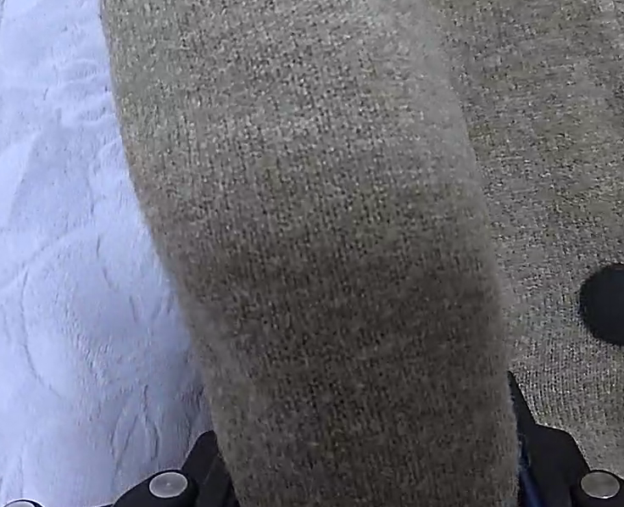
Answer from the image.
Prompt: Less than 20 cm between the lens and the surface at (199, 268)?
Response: yes

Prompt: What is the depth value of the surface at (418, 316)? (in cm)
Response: 7.1 cm

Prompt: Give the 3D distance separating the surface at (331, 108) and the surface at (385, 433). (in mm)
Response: 46 mm

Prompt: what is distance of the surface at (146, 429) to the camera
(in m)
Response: 0.212 m

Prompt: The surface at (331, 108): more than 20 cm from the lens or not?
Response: no

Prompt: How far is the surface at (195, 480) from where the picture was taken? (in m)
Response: 0.082 m

